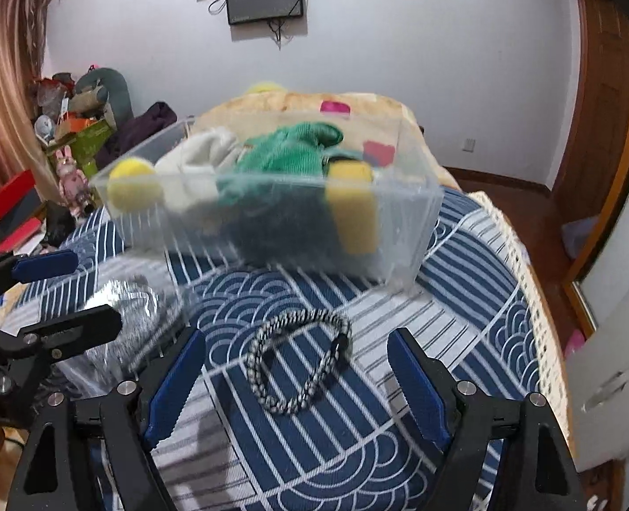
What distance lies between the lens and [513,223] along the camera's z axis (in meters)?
1.276

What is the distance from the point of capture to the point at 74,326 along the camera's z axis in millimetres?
78

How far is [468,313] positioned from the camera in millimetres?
153

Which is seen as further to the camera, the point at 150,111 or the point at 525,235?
the point at 525,235

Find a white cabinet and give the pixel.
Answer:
(613,368)

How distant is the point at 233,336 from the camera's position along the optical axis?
0.487 ft

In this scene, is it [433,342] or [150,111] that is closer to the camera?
[433,342]

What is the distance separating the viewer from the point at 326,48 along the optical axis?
113.8 cm

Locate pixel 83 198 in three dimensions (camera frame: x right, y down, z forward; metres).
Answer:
(-0.866, -0.228, 0.751)

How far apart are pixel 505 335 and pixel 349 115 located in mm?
233

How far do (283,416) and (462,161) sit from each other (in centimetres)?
185.4

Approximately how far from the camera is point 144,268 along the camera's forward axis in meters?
0.187

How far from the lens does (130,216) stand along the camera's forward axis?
0.582 ft

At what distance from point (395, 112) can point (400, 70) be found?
2.601ft

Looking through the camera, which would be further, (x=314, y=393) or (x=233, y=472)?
(x=314, y=393)

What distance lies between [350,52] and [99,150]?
1260mm

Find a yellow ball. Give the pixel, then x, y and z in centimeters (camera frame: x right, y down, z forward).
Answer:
(130,181), at (-12.3, -5.1, 15.0)

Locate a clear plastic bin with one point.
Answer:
(409, 234)

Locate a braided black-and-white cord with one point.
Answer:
[298,363]

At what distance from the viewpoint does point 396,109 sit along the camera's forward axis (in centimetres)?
71.3

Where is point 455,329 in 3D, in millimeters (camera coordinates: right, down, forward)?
(87, 44, 147)

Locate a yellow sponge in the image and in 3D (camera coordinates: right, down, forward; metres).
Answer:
(351,203), at (0.019, -0.027, 0.140)
